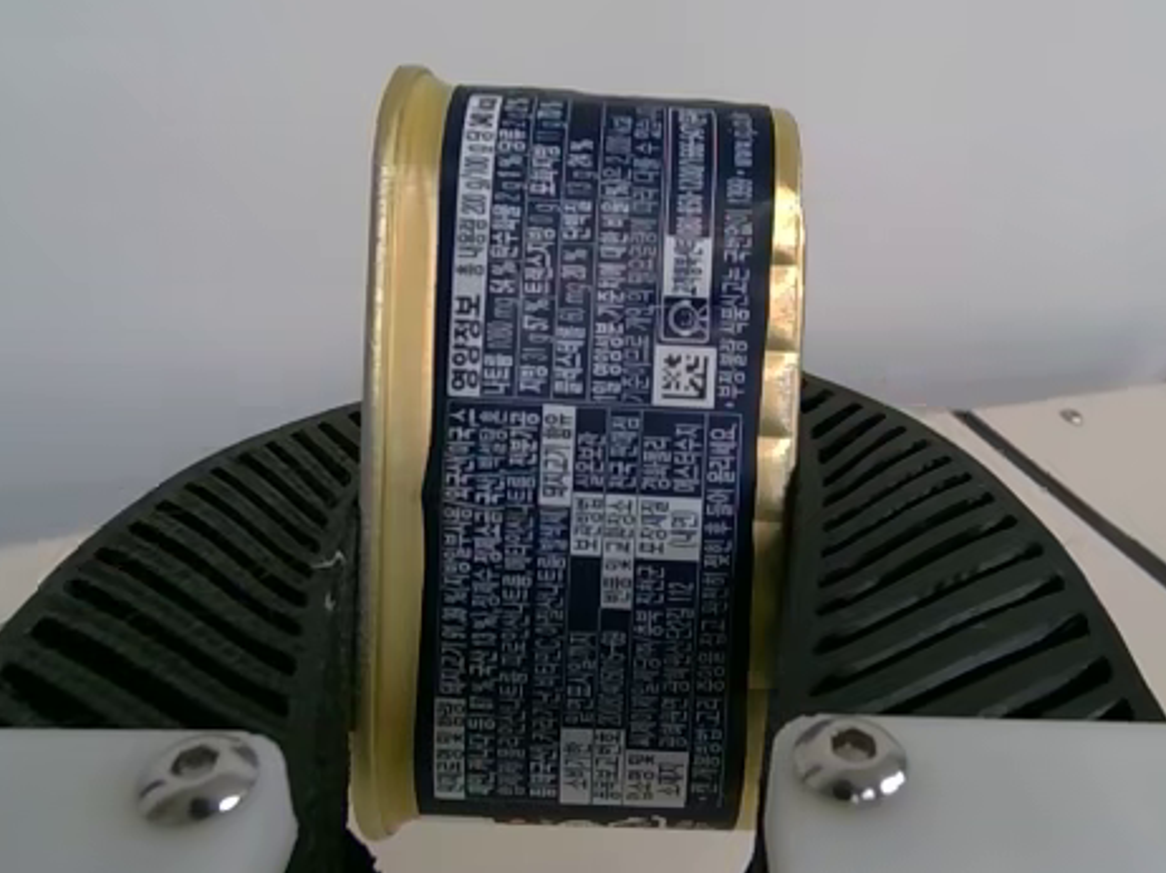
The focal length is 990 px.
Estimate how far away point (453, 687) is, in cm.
10.4
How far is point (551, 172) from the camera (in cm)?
10.4
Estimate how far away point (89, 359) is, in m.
0.34
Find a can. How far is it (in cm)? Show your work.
Position in the image: (584, 367)
Endpoints: (565, 821), (593, 97)
Apparent size = √((593 - 565)² + (821 - 97)²) = 725 px
Actual size ≈ 7.8 cm
Depth = focal length × actual size / apparent size = 990 × 7.8 / 725 = 10.7 cm
